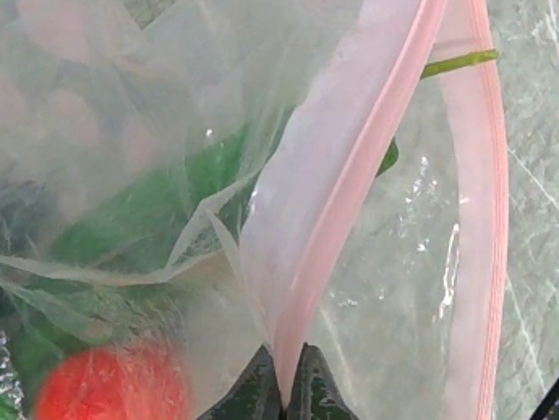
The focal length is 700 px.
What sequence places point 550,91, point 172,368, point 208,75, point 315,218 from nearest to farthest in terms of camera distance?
point 315,218, point 172,368, point 208,75, point 550,91

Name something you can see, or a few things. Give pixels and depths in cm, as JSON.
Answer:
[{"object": "red tomato", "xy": [110, 401], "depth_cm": 25.9}]

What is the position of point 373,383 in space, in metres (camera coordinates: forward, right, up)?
(0.397, 0.055, -0.101)

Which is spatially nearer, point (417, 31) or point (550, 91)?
point (417, 31)

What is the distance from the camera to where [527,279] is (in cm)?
44.4

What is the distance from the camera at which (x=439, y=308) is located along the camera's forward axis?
0.418 meters

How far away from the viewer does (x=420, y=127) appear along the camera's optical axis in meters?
0.423

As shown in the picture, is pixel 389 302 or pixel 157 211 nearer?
pixel 157 211

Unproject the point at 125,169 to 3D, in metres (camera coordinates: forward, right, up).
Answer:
(0.355, -0.075, 0.019)

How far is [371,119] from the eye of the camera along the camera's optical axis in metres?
0.140

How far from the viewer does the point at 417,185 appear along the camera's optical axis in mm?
419

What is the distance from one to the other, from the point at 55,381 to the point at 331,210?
177 mm

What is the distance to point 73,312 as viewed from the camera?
0.990ft

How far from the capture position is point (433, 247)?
1.378 feet

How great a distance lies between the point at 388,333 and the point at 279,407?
12.20 inches

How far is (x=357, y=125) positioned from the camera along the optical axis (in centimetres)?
14.1

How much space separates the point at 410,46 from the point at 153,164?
0.233 m

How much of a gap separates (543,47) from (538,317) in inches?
7.03
